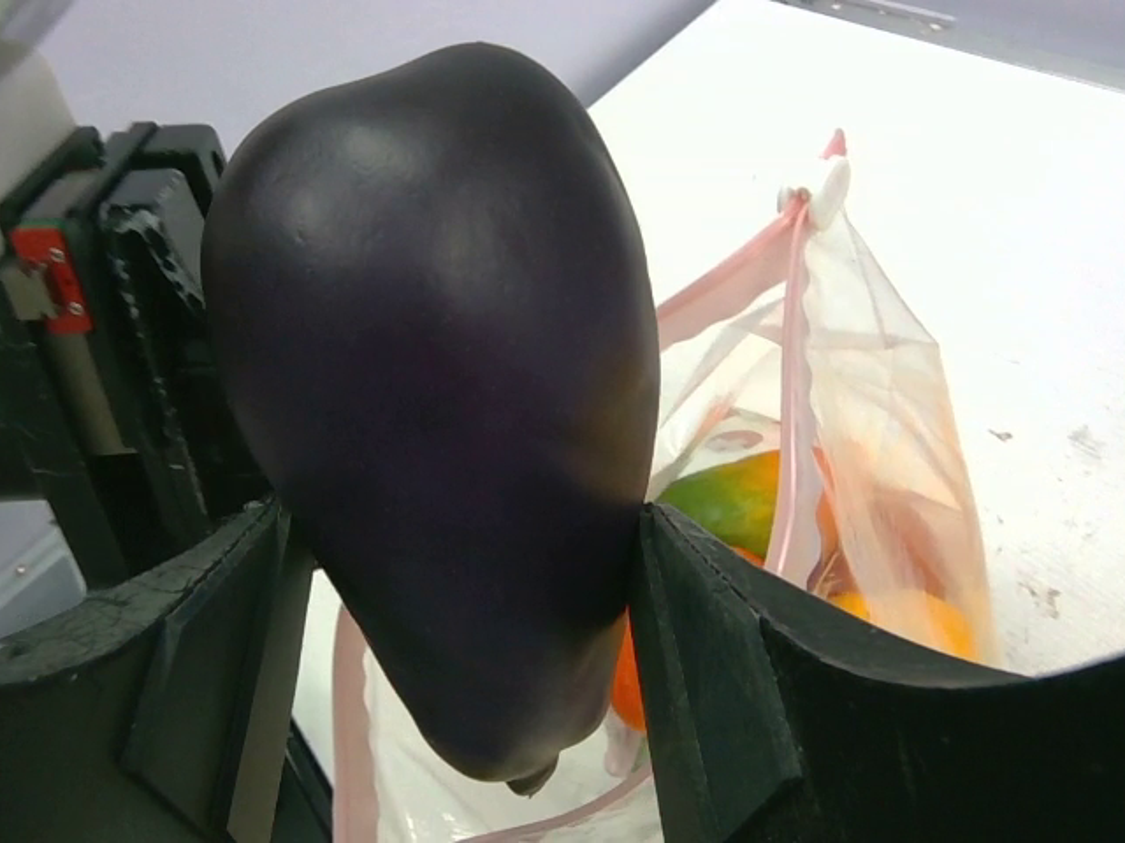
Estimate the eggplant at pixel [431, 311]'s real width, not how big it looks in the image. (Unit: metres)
0.064 m
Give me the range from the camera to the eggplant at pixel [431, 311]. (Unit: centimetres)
9.8 cm
